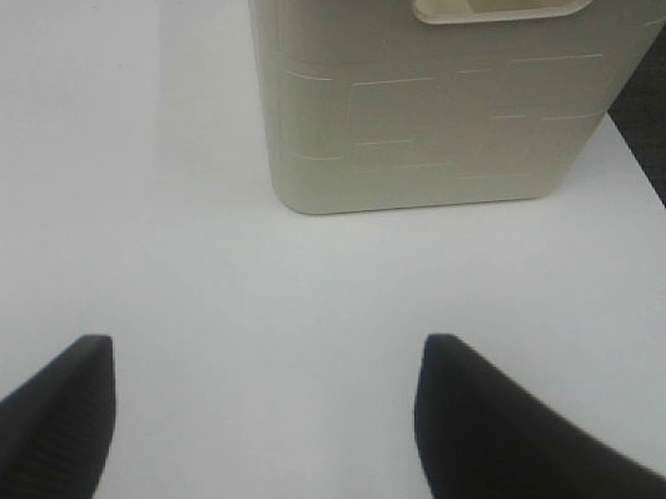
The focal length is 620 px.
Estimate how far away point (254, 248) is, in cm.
44.8
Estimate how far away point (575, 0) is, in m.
0.307
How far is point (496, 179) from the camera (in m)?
0.434
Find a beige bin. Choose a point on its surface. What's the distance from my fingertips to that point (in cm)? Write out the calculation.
Where the fingertips would meet: pixel (266, 381), depth ~ 12.0 cm
Beige bin: pixel (435, 90), depth ~ 35.3 cm
Forward = object depth - fingertip depth = 35.3 - 12.0 = 23.3 cm
Right of the fingertips ~ 9.5 cm
Down from the fingertips ~ -10.3 cm
Straight-line distance = sqrt(forward**2 + right**2 + down**2) = sqrt(23.3**2 + 9.5**2 + (-10.3)**2) = 27.2 cm
